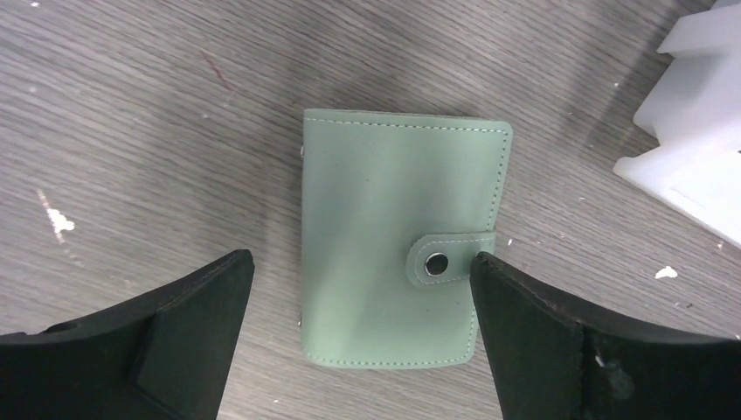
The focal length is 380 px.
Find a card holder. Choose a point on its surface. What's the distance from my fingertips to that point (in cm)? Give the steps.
Where the fingertips would meet: pixel (358, 260), depth: about 14.9 cm
Card holder: pixel (405, 171), depth: about 13.4 cm
Ahead = object depth - fingertip depth = 13.4 - 14.9 = -1.5 cm
Right of the fingertips: about 1.7 cm
Down from the fingertips: about -3.3 cm
Total distance = sqrt(ahead^2 + right^2 + down^2) = sqrt((-1.5)^2 + 1.7^2 + (-3.3)^2) = 4.0 cm
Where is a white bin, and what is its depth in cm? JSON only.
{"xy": [685, 172], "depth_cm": 12.4}
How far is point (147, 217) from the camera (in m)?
0.161
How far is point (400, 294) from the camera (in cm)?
14.8
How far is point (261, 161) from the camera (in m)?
0.156
